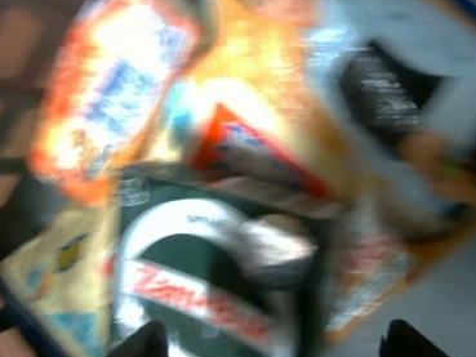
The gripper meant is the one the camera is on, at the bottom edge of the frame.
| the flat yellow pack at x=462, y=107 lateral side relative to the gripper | right |
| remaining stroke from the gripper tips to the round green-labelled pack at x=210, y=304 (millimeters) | 17 |
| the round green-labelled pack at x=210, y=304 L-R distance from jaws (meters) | left 0.015 |
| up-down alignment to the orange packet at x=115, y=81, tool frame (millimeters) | up 46 |
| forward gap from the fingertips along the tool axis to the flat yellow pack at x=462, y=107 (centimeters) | 2.3 |
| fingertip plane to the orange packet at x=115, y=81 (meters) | 0.065 |
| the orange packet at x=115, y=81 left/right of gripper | left |
